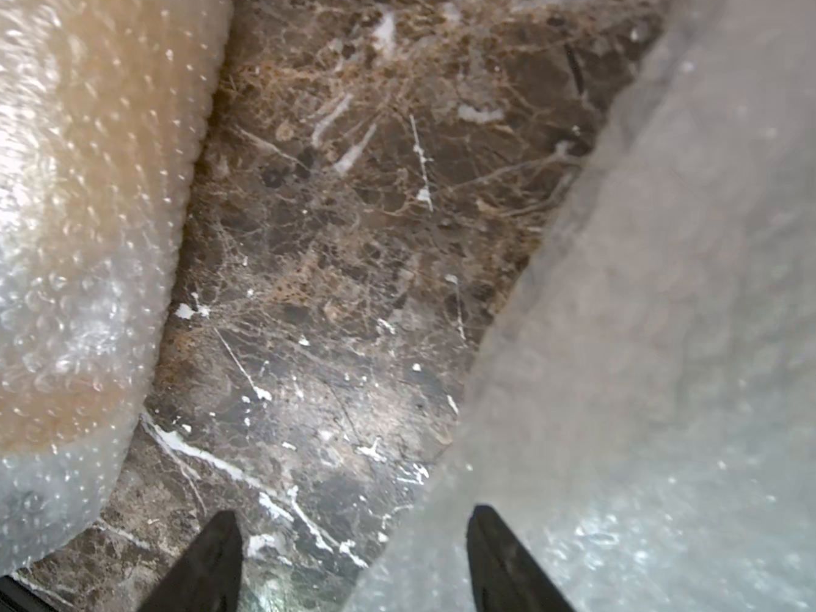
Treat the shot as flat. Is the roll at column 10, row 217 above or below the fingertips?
The roll at column 10, row 217 appears above the fingertips in the shot.
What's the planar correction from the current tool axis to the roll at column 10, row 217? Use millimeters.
The gripper should go 115mm to the left and 49mm up.
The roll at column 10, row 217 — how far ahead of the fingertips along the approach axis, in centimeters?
Approximately 6.9cm.
